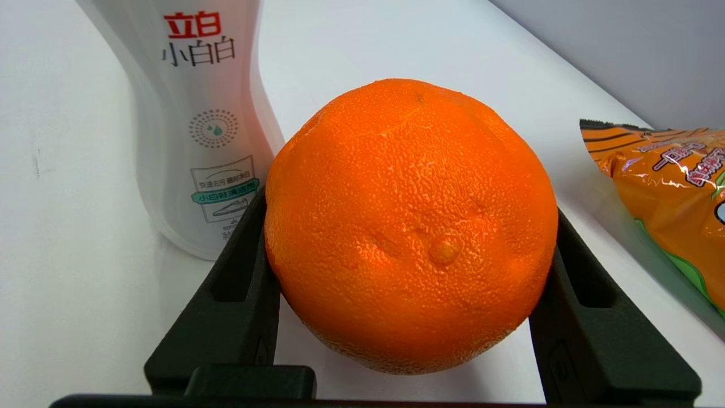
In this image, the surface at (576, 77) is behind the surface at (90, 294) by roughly 15.6 cm.
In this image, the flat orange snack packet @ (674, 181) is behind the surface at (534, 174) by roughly 7.6 cm.
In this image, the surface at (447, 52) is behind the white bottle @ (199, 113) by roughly 18.8 cm.
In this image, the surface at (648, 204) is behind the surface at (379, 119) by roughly 8.8 cm.
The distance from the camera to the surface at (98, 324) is 13.5 cm.
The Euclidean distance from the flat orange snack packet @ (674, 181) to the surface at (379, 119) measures 16.7 cm.
